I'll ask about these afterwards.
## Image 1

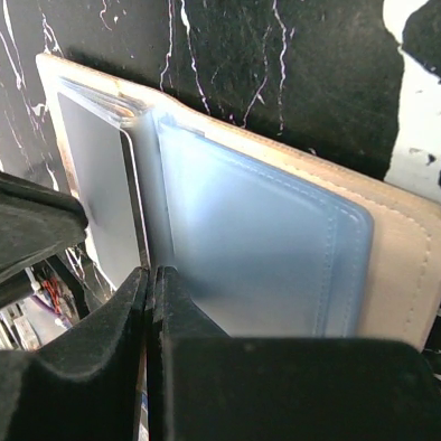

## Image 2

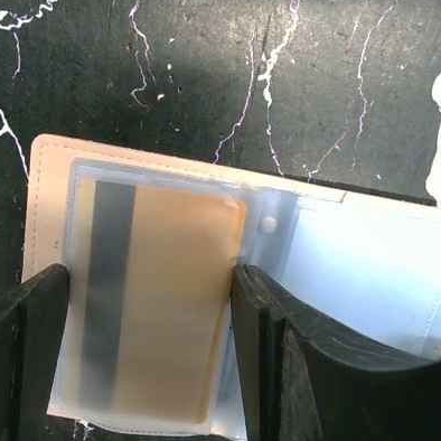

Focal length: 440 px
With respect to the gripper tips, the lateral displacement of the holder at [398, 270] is eight centimetres to the right.
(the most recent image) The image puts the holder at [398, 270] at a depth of fifteen centimetres.
